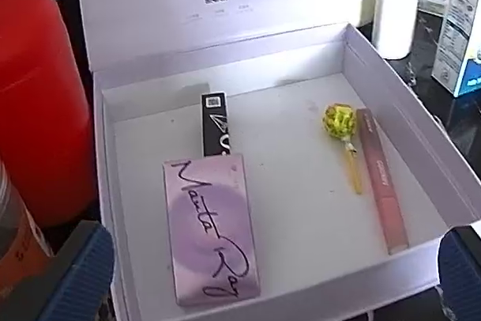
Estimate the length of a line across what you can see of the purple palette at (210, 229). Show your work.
Actual size ≈ 5.0 cm
Opposite edges: (169, 235), (251, 224)
Size in pixels = √((251 - 169)² + (235 - 224)²) = 83 px
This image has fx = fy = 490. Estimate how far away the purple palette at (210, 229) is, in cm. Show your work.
Depth = focal length · actual size / size in pixels = 490 · 5.0 / 83 = 29.5 cm
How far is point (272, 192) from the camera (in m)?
0.345
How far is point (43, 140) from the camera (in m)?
0.277
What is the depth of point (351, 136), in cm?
38.3
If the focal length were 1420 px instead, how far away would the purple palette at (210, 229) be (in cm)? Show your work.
Depth = focal length · actual size / size in pixels = 1420 · 5.0 / 83 = 85.5 cm
